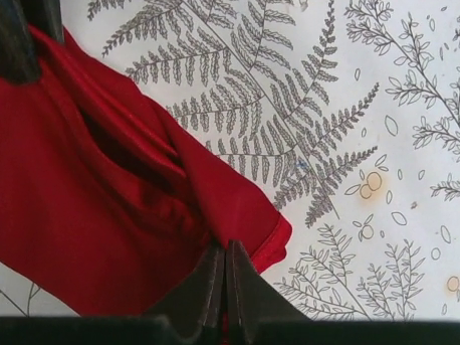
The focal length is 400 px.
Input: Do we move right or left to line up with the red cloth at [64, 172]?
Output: For the red cloth at [64, 172], it's left.
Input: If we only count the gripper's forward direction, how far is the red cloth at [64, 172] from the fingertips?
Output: About 1.4 cm, forward only.
